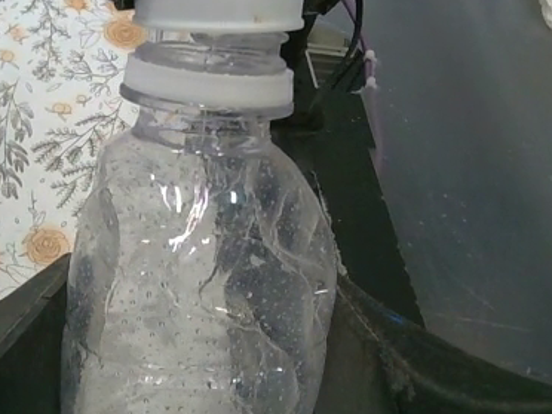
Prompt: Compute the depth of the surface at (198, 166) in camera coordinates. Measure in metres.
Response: Looks like 0.098 m.

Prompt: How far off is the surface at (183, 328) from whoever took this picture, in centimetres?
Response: 9.8 cm from the camera.

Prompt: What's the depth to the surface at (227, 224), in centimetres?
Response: 10.0 cm from the camera.

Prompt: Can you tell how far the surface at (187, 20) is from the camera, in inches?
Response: Approximately 3.6 in.

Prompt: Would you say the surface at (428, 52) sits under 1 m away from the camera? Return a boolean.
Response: True

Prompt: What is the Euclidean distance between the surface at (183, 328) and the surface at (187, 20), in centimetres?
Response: It comes to 5.1 cm.

